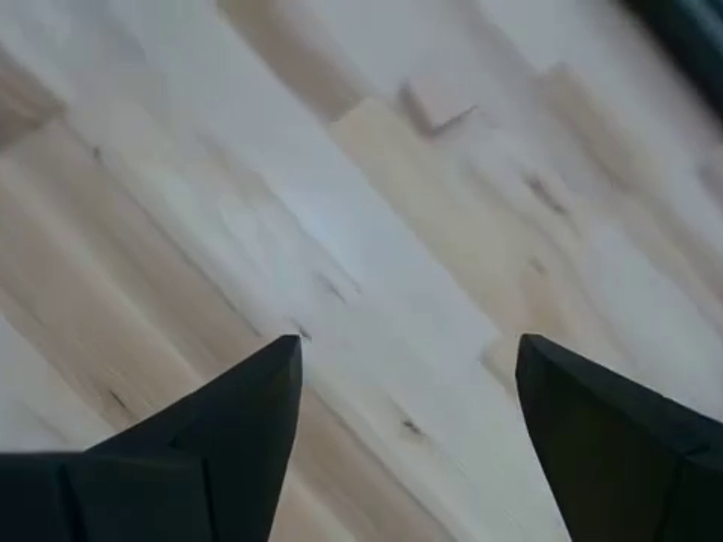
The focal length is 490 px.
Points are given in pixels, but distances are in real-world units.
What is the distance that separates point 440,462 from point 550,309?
0.350 ft

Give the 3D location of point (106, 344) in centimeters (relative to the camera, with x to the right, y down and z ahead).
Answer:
(-11.6, 3.3, 22.2)

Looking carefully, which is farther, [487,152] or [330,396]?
[487,152]

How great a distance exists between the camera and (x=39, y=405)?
21.2 cm

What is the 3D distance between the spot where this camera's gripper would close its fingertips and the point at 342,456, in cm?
15.2

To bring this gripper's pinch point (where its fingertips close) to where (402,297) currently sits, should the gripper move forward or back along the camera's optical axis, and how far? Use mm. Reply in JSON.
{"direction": "forward", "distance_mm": 151}

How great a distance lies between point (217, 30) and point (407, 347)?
0.191 meters

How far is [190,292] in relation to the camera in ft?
0.766

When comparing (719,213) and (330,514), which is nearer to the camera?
(330,514)

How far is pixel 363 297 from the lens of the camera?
0.835ft

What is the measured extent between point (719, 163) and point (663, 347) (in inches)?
5.34

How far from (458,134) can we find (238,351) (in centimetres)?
17.0

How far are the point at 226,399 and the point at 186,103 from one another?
0.691 ft

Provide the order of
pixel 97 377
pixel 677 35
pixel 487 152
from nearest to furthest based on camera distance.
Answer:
pixel 97 377
pixel 487 152
pixel 677 35

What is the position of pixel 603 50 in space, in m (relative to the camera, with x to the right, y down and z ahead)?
(0.156, -0.143, 0.315)

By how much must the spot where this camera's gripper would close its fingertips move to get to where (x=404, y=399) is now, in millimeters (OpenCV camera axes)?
(11, 47, 144)

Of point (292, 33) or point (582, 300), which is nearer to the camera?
point (292, 33)

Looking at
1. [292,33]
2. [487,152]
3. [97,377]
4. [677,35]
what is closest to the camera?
[97,377]

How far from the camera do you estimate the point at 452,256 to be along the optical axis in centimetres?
27.0

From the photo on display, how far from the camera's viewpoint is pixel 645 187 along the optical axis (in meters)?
0.309

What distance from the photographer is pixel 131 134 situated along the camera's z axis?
0.775 feet

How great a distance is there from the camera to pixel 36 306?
21.7cm

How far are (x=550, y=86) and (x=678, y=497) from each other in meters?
0.291

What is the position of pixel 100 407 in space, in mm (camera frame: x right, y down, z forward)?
(-117, 61, 218)

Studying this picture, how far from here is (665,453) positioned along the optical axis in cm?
6.1

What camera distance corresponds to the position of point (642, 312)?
296 millimetres

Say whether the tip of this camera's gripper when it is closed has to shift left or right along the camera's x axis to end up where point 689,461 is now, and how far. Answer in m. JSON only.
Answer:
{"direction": "right", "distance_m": 0.028}
